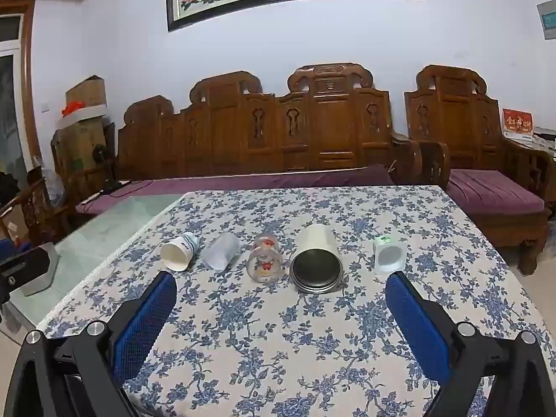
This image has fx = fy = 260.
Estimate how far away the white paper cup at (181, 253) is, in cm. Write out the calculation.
Real size ~ 7.0 cm
Edges: (174, 238), (189, 267)
Size in the image = sqrt((189 - 174)**2 + (267 - 238)**2) = 33 px
Distance from the camera = focal length * real size / size in the image = 260 * 7.0 / 33 = 55.2 cm
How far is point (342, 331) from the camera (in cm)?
34.5
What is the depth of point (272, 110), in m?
1.55
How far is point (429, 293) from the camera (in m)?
0.38
